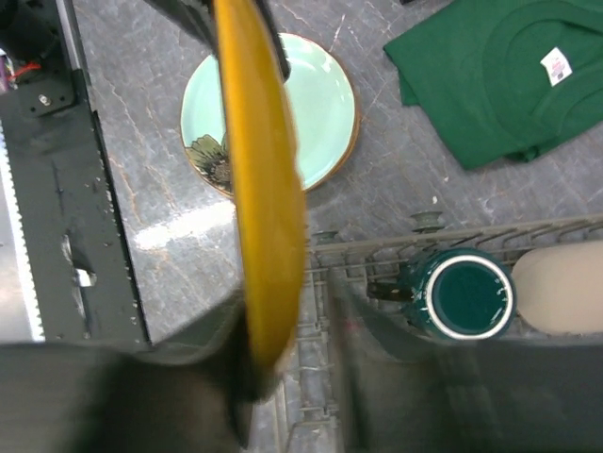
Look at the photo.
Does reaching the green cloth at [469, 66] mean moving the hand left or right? right
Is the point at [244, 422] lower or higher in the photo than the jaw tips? lower
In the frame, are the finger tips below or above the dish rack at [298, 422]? above
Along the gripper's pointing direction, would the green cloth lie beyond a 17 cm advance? yep
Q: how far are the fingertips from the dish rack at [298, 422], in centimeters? 30
